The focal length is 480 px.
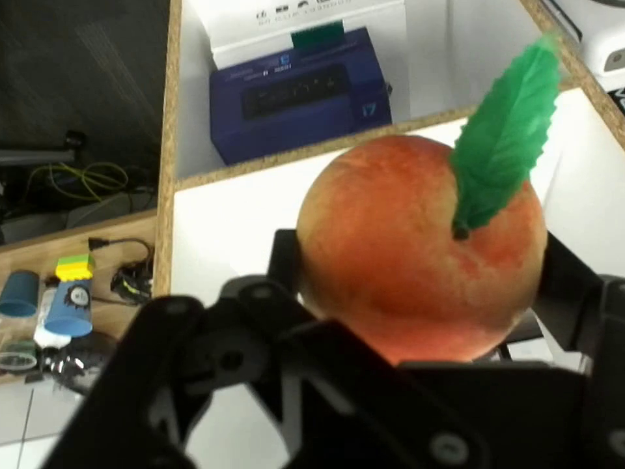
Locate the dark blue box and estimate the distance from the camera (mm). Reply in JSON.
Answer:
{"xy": [301, 98], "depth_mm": 404}

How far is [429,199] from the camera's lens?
0.125m

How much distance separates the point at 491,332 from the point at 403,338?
0.024 metres

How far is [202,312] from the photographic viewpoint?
116 mm

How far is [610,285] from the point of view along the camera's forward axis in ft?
0.393

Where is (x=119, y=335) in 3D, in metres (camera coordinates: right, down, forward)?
(-0.482, 0.252, 1.209)

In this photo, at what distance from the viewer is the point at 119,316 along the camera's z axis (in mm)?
1142

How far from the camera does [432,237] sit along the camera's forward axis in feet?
0.404

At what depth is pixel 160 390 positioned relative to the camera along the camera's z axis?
0.086 metres

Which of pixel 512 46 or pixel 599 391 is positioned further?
pixel 512 46

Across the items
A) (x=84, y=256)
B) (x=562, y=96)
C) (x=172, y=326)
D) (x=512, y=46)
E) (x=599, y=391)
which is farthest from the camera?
(x=84, y=256)

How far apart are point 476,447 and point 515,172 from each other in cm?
7.0

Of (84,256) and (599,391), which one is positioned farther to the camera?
(84,256)

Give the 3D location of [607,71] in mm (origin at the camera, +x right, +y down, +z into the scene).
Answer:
(581, -321, 929)

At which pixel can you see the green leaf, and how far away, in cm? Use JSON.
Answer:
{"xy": [505, 137], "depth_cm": 11.5}

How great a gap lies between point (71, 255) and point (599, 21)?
3.631ft

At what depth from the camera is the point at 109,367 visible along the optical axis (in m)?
0.092

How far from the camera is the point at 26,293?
3.208ft
